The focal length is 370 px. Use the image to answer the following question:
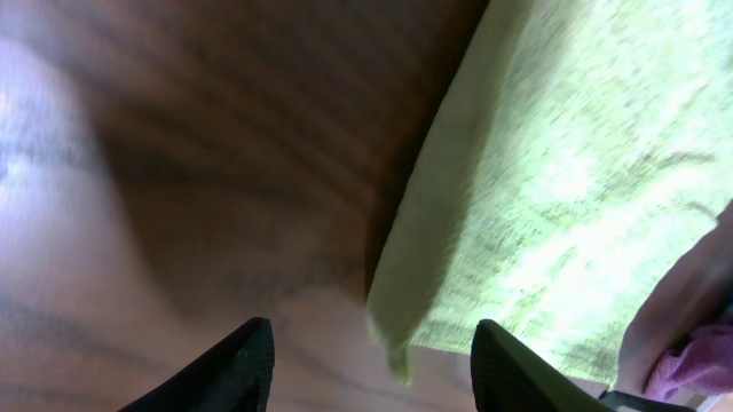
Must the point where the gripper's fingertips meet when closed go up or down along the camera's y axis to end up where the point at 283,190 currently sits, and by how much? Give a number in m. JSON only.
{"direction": "up", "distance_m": 0.038}

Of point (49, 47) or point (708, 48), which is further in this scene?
point (708, 48)

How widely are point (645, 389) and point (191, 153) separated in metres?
0.61

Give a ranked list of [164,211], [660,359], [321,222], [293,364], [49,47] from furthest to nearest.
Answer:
[660,359]
[293,364]
[321,222]
[164,211]
[49,47]

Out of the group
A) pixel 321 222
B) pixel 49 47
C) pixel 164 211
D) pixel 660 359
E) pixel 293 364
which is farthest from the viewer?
pixel 660 359

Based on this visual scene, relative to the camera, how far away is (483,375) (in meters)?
0.09

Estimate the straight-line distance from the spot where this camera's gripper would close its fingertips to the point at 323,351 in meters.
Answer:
0.06

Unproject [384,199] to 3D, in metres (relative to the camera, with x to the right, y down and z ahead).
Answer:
(0.005, -0.002, 0.124)

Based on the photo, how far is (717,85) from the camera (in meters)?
0.18

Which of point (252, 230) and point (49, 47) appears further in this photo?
point (252, 230)

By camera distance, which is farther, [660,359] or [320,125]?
[660,359]

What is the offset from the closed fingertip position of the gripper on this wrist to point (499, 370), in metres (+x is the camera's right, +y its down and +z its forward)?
(0.028, 0.000, -0.020)

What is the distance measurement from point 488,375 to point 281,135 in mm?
76

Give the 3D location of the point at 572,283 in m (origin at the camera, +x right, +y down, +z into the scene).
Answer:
(0.119, 0.045, 0.217)

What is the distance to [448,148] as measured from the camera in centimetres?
10.3

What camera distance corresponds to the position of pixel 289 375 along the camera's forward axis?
0.15 meters

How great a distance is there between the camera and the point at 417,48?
0.340 ft

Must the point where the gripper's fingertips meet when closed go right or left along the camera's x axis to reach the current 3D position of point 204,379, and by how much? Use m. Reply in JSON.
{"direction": "left", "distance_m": 0.027}

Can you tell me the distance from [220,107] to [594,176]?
160mm

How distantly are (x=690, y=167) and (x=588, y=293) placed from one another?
93 millimetres

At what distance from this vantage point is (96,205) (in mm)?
85

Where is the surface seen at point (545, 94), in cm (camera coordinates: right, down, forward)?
(6.2, -3.9, 12.9)

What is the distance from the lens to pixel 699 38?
0.511 feet

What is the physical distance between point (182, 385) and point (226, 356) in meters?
0.01

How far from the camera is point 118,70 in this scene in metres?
0.07

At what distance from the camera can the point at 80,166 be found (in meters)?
0.08
